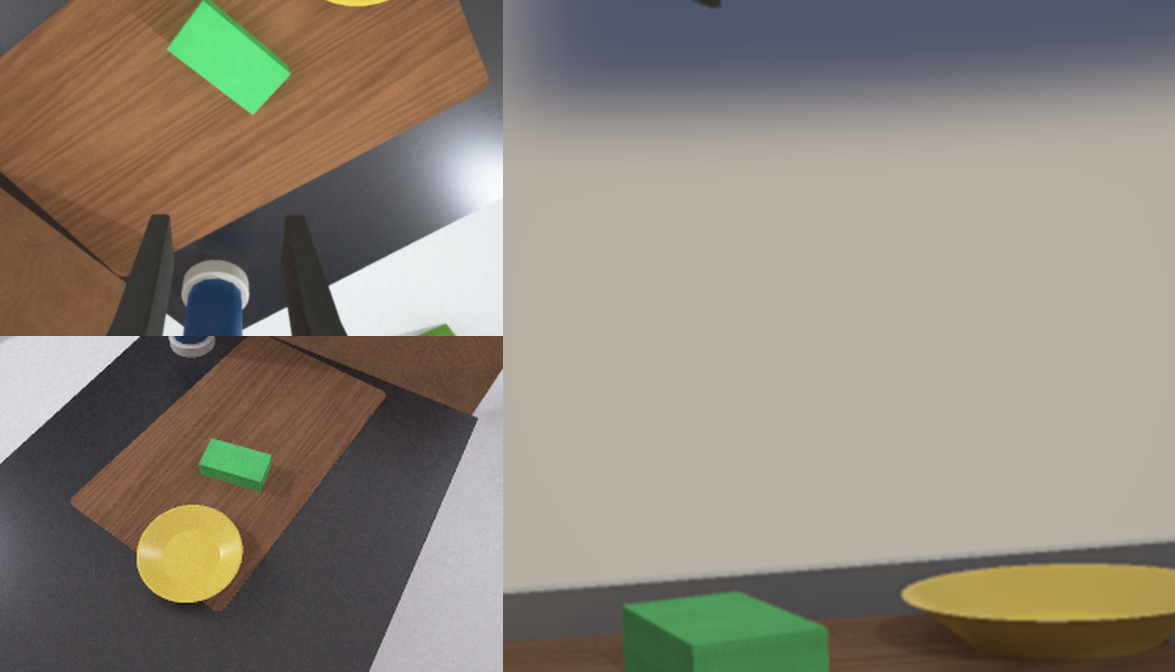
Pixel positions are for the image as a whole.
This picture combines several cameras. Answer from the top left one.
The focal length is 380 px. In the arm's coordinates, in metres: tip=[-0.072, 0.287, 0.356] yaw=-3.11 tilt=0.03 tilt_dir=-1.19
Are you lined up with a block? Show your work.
Block: at (228, 57)
Where the gripper would land: (232, 16)
Error right in the picture ≈ -0.003 m
Error up in the picture ≈ -0.030 m
Picture right, in the arm's axes = (cos(yaw), sin(yaw)) = (cos(-3.11), sin(-3.11)) = (-1.000, -0.032)
Picture up, in the arm's axes = (-sin(yaw), cos(yaw)) = (0.032, -1.000)
Move = error right × picture right + error up × picture up = -0.003 × (-1.000, -0.032) + (-0.030) × (0.032, -1.000) = (0.002, 0.030) m
New position = tip + move = (-0.072, 0.287) + (0.002, 0.030) = (-0.070, 0.317) m
Length of the move = √(0.002² + 0.030²) = 0.030 m
Lined up (within 0.02 m)? 0.030 ≥ 0.02, so no
